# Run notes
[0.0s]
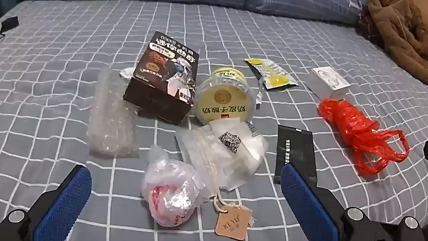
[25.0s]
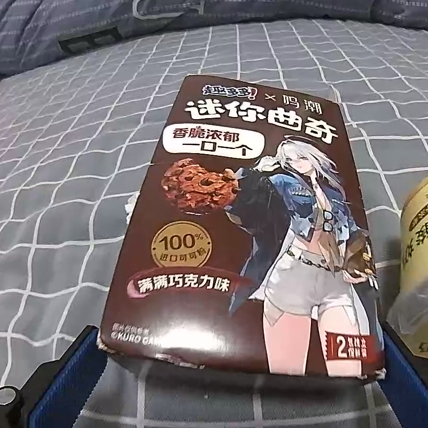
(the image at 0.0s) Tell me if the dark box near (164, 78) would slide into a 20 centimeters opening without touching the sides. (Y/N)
Y.
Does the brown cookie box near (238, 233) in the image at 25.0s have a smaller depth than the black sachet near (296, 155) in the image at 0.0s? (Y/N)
Y.
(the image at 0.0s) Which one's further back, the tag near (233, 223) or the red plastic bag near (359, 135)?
The red plastic bag.
